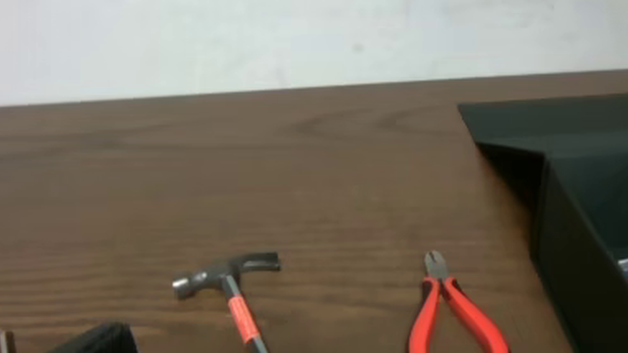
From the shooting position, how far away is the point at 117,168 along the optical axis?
506 millimetres

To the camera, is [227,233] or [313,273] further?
[227,233]

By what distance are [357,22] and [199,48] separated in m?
0.172

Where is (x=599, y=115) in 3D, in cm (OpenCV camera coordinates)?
(28.2, -6.1, 49.1)

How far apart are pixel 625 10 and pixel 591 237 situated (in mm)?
418

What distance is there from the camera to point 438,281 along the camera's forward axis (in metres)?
0.323

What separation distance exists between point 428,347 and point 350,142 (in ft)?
0.807

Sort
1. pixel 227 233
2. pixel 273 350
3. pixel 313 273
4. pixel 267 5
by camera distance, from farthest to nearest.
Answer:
pixel 267 5, pixel 227 233, pixel 313 273, pixel 273 350

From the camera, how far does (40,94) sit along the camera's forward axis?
0.641 meters

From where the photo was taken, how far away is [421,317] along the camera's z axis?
0.976ft

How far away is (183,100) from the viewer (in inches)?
24.40

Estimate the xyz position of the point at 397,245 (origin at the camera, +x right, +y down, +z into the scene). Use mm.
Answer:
(59, 48, 372)

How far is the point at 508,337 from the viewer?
0.292 meters

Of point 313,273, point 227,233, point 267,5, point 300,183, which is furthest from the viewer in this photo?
point 267,5

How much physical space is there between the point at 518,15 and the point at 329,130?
24.6cm

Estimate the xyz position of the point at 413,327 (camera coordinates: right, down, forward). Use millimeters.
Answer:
(55, 84, 292)

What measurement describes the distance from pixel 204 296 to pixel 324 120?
9.60 inches

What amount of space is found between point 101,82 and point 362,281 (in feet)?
1.385

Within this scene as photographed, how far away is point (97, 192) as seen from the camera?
0.475m

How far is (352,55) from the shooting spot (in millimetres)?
590

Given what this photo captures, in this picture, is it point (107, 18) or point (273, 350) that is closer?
point (273, 350)

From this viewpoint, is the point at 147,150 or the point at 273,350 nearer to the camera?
the point at 273,350

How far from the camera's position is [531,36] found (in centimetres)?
56.3
